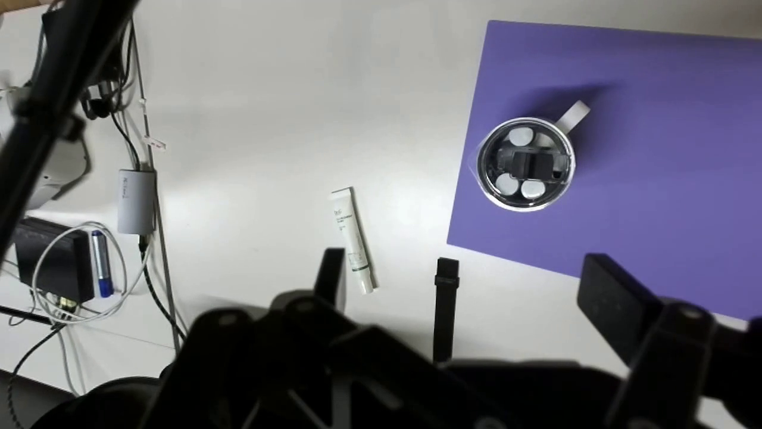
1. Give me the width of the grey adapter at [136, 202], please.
5.5 cm
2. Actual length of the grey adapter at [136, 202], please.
10.5 cm
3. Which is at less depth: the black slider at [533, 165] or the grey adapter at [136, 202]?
the black slider
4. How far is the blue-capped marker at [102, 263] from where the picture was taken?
79.5 cm
